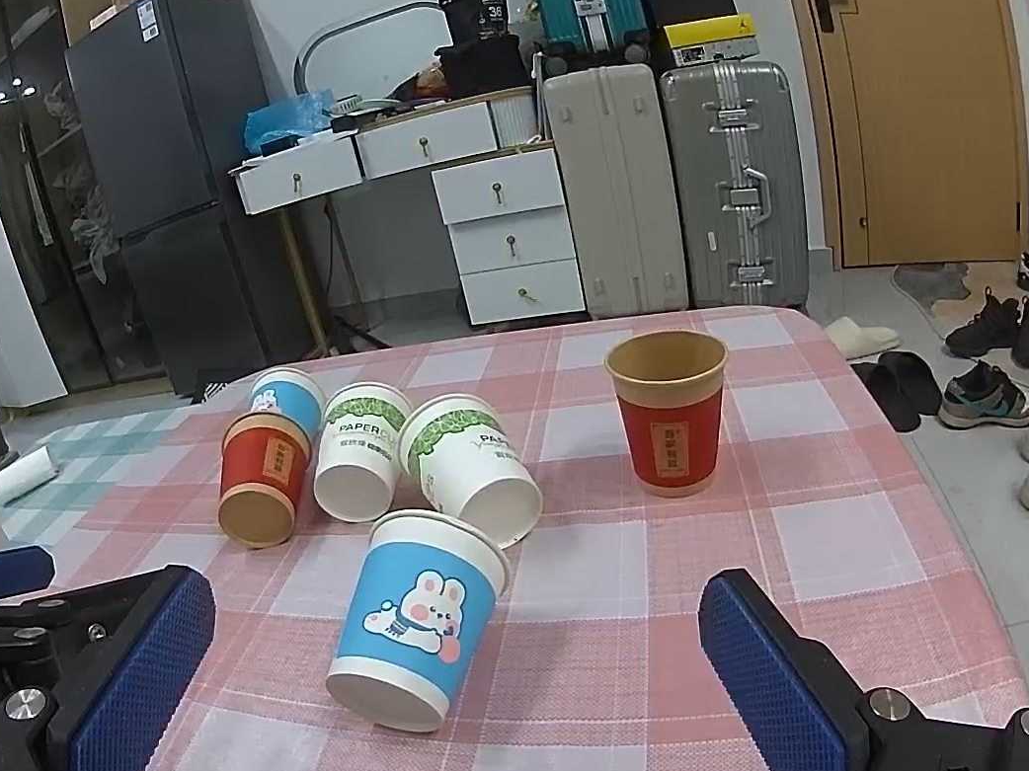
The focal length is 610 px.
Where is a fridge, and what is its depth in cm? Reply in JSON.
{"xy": [168, 81], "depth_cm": 160.1}
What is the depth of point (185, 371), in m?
2.143
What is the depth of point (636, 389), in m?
0.326
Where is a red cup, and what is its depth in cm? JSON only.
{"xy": [683, 420], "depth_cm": 32.5}
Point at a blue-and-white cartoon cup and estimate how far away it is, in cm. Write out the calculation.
Position in the image: (431, 580)
Edges: (353, 595), (476, 646)
Apparent size = √((476 − 353)² + (646 − 595)²) = 133 px
Actual size ≈ 5.8 cm
Distance = focal length × actual size / apparent size = 610 × 5.8 / 133 = 26.6 cm
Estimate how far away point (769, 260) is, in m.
1.459
